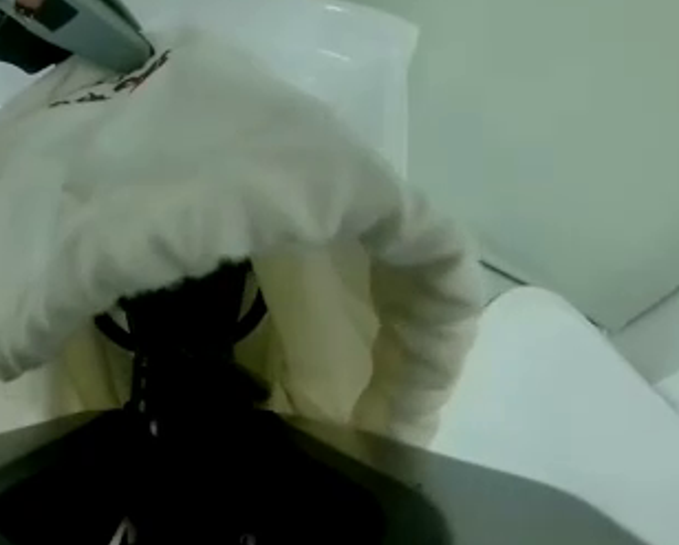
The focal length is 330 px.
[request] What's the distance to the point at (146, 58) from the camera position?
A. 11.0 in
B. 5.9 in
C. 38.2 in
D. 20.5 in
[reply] B
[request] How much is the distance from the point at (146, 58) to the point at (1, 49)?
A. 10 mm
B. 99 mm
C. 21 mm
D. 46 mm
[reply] B
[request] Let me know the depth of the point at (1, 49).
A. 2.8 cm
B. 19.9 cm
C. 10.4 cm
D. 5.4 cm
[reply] C
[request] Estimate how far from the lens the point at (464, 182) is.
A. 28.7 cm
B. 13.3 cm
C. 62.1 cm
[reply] C
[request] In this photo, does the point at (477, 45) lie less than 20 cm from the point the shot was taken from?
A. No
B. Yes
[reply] A
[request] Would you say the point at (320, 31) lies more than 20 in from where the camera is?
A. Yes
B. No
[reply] B
